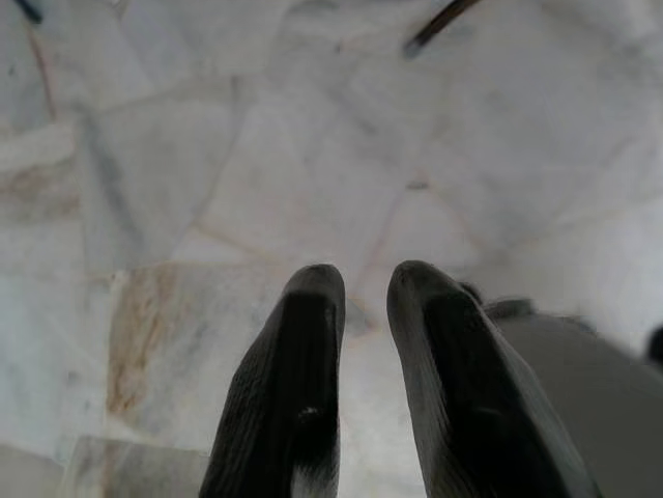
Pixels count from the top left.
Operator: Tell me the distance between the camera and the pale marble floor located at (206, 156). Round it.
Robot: Close to 81 cm.
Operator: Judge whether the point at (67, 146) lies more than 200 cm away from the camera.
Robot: No.
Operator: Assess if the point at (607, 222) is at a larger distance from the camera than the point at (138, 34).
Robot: No.
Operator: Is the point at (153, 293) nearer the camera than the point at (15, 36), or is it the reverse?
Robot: The point at (153, 293) sits closer.
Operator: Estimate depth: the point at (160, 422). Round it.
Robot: Estimated at 76 cm.
